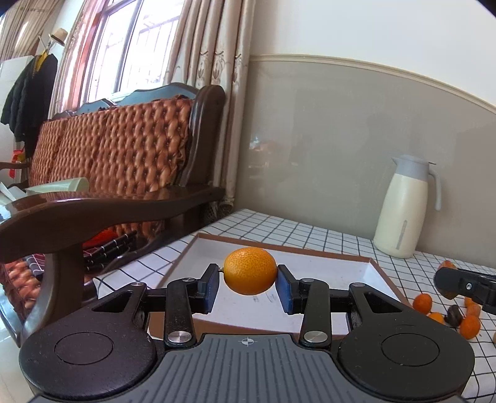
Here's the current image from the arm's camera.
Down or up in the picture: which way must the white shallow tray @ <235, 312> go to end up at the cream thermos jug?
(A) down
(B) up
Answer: (B) up
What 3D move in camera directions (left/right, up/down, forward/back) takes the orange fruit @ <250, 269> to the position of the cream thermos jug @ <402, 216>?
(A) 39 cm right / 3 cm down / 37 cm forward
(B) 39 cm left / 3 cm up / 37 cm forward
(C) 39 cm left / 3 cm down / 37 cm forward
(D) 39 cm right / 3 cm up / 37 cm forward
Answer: (D) 39 cm right / 3 cm up / 37 cm forward
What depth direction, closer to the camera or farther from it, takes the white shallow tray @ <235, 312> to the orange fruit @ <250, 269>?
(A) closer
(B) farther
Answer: (A) closer
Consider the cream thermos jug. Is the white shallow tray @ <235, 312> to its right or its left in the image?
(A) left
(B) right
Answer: (A) left
